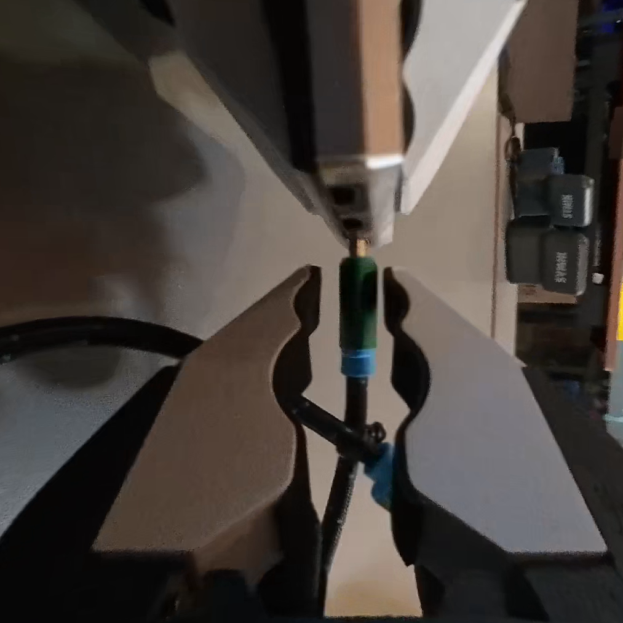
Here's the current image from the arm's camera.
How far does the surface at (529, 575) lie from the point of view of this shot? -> About 0.059 m
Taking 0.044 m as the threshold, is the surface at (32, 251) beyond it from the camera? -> Yes
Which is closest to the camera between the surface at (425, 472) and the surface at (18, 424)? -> The surface at (425, 472)
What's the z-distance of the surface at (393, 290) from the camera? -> About 0.120 m
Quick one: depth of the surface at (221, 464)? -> About 0.077 m
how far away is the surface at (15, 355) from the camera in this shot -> About 0.105 m
